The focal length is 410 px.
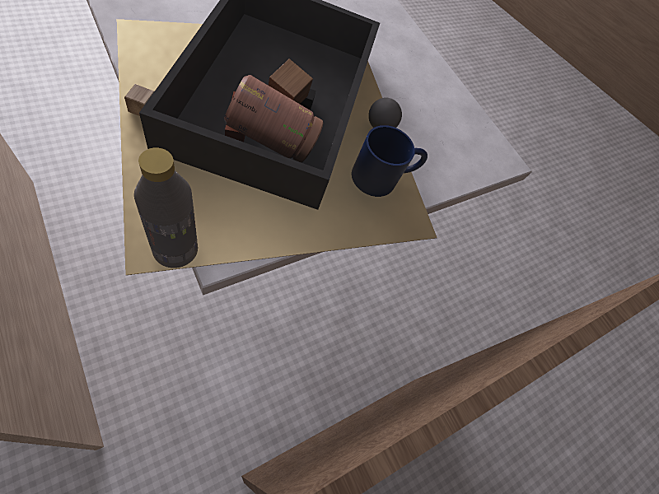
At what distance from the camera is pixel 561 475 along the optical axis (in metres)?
1.41

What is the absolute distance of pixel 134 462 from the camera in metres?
1.15

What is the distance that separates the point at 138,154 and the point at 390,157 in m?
0.38

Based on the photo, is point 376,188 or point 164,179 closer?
point 164,179

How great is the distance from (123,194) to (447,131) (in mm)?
559

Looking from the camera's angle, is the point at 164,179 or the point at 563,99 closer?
the point at 164,179

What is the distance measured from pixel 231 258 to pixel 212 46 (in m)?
0.37

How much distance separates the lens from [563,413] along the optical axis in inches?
59.82

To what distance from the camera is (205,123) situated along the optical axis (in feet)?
2.08

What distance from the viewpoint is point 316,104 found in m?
0.71

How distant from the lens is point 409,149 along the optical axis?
24.18 inches

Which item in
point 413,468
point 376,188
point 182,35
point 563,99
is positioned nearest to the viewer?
point 376,188

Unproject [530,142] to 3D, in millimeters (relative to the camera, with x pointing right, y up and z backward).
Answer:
(1081, 562, -2201)

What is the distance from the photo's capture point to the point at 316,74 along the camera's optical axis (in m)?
0.74

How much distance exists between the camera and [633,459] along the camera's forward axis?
150.1cm

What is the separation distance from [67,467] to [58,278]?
1.847 feet

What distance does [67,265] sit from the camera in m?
1.36

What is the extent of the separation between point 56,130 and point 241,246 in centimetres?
146.1

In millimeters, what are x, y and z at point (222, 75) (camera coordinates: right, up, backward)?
(-181, 290, -689)

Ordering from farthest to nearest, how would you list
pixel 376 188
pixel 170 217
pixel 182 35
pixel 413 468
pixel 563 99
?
pixel 563 99, pixel 413 468, pixel 182 35, pixel 376 188, pixel 170 217

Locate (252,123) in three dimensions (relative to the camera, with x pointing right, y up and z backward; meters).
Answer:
(-0.105, 0.167, -0.555)

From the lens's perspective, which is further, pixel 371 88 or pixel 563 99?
pixel 563 99

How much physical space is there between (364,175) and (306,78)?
17.6cm
